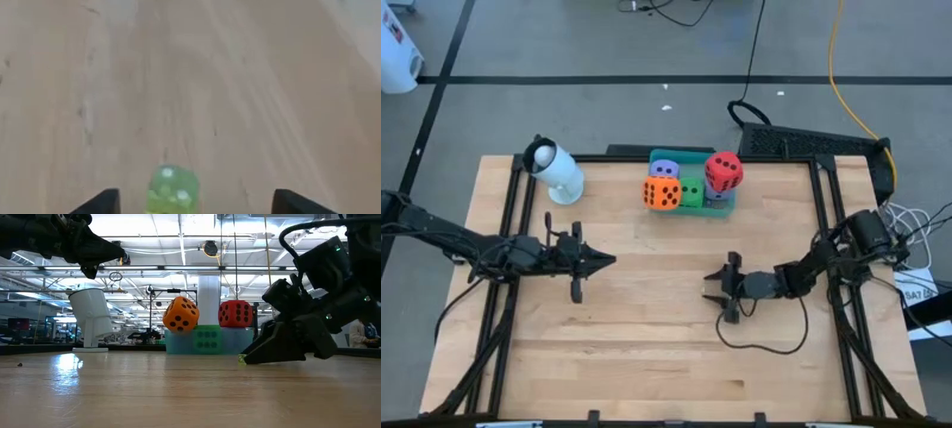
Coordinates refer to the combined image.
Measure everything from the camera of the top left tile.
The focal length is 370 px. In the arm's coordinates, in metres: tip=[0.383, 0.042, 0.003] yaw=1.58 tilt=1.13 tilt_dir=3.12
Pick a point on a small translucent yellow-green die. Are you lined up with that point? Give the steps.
Small translucent yellow-green die: at (172, 197)
Spot straight below the gripper: (194, 202)
Error right in the image ≈ -0.007 m
Error up in the image ≈ -0.002 m
Image right, in the arm's axes = (cos(yaw), sin(yaw)) = (cos(1.58), sin(1.58)) = (-0.009, 1.000)
Image up, in the arm's axes = (-sin(yaw), cos(yaw)) = (-1.000, -0.009)
Move = error right · image right + error up · image up = -0.007 · (-0.009, 1.000) + (-0.002) · (-1.000, -0.009) = (0.002, -0.007) m
Target = tip + move = (0.383, 0.042) + (0.002, -0.007) = (0.385, 0.035) m
Length of the move = √(0.002² + (-0.007)²) = 0.007 m
Lined up (within 0.02 m)? 0.007 < 0.02, so yes
